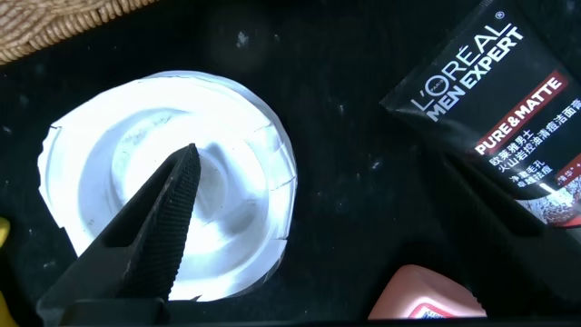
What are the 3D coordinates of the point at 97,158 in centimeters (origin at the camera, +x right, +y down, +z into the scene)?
(-7.6, -0.2, 11.8)

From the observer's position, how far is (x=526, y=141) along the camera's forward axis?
0.423ft

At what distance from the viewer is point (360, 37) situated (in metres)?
0.137

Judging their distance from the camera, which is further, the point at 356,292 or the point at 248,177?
the point at 356,292

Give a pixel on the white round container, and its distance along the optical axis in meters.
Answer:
(222,195), 0.142 meters

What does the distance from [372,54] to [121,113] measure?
0.112 m

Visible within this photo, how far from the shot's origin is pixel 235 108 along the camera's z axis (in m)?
0.106

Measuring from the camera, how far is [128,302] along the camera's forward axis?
0.202 feet

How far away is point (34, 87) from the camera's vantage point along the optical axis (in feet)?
0.427

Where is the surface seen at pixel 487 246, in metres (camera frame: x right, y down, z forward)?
(0.056, 0.023, 0.080)

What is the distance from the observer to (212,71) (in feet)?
0.444

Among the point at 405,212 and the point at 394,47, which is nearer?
the point at 394,47

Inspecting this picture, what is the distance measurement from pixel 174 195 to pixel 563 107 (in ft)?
0.539

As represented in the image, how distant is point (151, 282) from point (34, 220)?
111mm

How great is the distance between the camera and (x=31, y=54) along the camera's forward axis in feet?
0.415

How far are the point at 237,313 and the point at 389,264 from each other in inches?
3.74

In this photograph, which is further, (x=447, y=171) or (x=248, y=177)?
(x=248, y=177)

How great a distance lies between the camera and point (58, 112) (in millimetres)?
134
